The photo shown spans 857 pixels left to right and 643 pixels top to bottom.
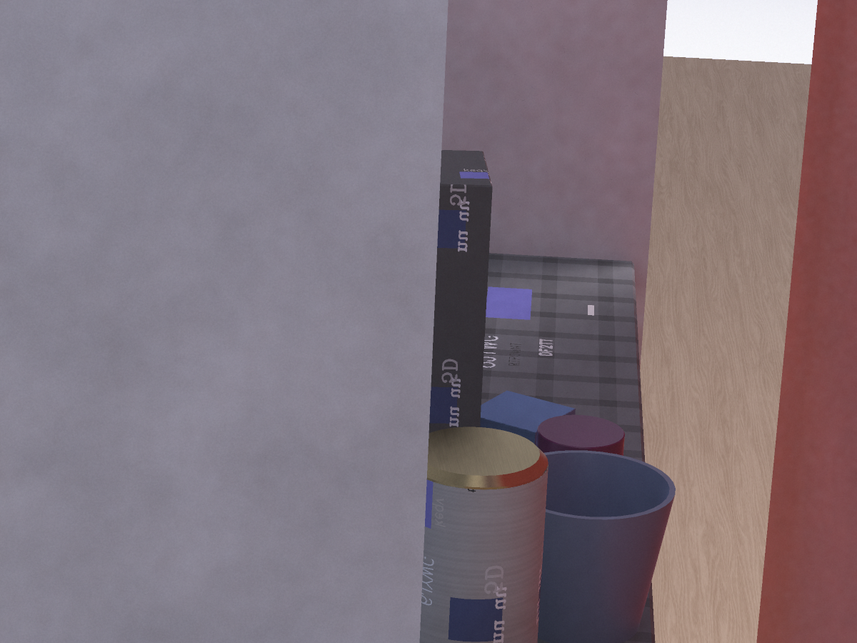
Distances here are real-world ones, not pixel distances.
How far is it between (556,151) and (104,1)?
859 millimetres

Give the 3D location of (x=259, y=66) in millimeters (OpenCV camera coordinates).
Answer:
(-66, -100, 975)

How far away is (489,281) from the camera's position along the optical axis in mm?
1754

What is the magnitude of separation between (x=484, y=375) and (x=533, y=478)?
455 mm

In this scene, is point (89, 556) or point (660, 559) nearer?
point (89, 556)

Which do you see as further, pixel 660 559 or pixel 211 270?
pixel 660 559

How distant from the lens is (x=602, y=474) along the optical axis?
4.166 ft

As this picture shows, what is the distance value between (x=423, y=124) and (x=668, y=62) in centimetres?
470.3

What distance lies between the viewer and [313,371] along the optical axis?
1.022m

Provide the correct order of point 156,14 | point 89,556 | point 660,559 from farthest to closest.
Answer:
point 660,559, point 89,556, point 156,14

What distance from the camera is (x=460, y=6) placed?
175.7 cm

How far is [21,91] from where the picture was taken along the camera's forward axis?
962mm

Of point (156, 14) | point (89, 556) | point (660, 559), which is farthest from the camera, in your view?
point (660, 559)

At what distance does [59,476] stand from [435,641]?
0.707 feet

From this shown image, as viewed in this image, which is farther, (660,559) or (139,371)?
(660,559)

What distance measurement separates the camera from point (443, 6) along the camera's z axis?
979 mm

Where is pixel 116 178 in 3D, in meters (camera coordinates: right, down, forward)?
(-0.122, -0.056, 0.980)

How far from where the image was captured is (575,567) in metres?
1.206

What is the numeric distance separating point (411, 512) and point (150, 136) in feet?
0.649

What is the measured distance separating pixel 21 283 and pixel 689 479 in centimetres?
245.4

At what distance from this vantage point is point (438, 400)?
51.73 inches

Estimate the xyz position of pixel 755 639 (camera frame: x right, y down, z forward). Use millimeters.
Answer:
(384, 374, 2930)

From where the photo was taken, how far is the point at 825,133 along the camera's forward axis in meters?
1.658
